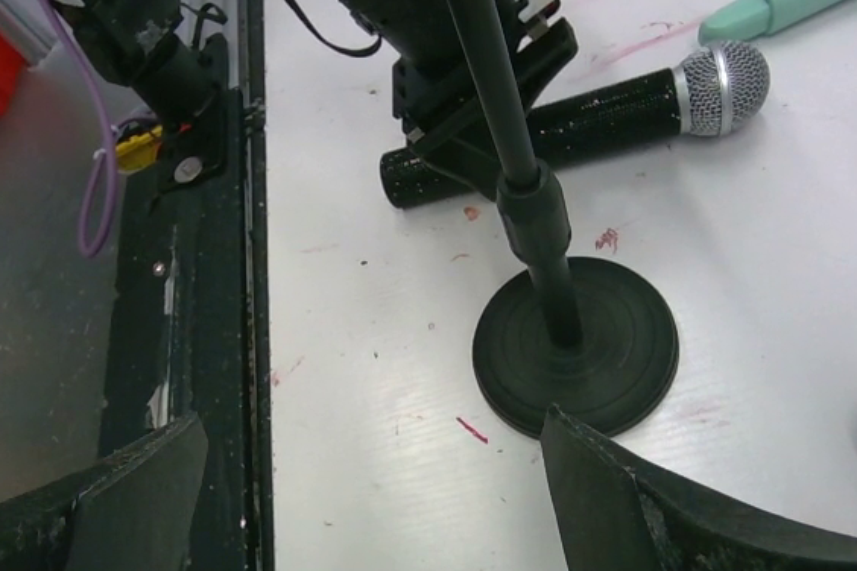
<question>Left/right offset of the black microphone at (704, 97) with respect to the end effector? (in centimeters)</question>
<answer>right by 18.0</answer>
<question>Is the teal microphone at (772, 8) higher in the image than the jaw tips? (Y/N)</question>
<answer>Y.</answer>
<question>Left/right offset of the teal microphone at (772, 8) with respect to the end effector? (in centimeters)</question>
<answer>right by 23.3</answer>
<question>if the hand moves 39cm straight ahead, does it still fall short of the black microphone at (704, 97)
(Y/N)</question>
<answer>N.</answer>
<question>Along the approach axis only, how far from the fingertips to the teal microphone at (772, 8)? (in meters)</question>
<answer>0.302</answer>
